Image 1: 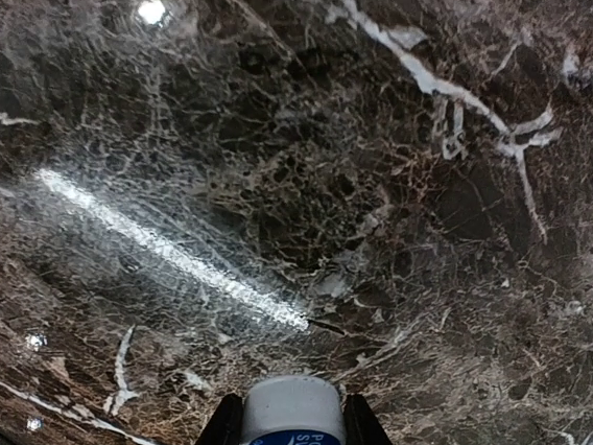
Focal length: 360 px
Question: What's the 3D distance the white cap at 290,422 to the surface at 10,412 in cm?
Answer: ~23.1 centimetres

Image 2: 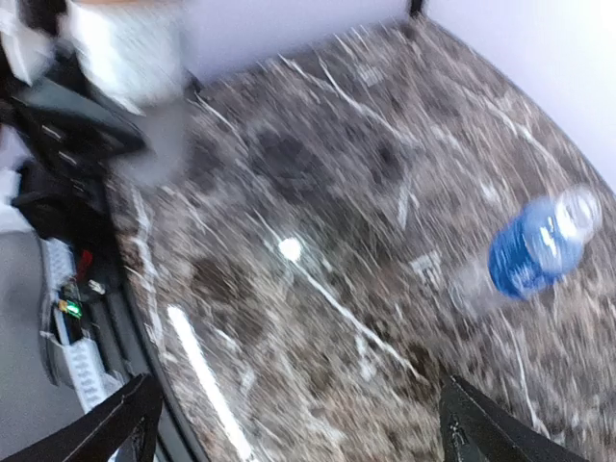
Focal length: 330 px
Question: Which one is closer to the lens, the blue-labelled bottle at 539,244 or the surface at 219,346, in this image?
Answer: The blue-labelled bottle at 539,244

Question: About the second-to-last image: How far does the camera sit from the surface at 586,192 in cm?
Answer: ~12.6 centimetres

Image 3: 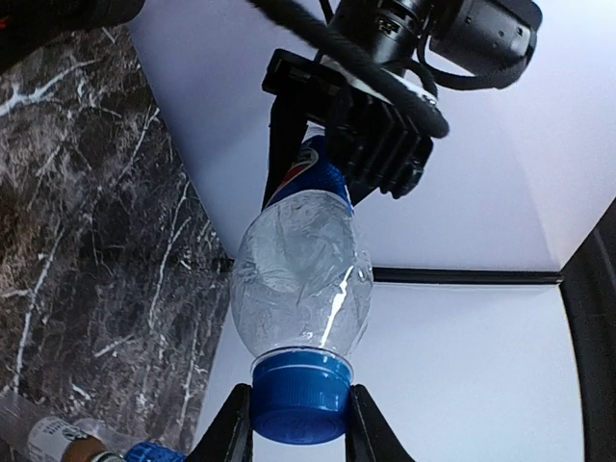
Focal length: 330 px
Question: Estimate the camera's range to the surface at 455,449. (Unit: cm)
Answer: ~55.2 centimetres

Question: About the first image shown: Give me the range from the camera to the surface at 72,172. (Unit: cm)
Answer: ~12.1 centimetres

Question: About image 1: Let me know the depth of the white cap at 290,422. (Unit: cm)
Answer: ~7.9 centimetres

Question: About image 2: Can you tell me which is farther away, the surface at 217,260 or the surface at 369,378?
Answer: The surface at 217,260

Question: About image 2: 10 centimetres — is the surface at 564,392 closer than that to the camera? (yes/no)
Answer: No

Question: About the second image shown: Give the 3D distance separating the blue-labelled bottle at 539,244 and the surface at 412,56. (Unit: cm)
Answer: ~46.1 centimetres

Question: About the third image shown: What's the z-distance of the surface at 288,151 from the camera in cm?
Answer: ~17.3 centimetres

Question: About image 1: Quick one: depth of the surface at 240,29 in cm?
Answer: ~10.8 centimetres

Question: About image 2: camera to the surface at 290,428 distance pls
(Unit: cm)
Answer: ~29.4 centimetres

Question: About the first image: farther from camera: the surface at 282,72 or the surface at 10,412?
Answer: The surface at 10,412

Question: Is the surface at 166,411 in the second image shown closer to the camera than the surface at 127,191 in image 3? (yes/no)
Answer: Yes

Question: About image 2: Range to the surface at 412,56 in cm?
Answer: ~51.4 centimetres

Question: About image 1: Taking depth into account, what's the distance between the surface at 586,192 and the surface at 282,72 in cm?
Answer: ~14.2 centimetres

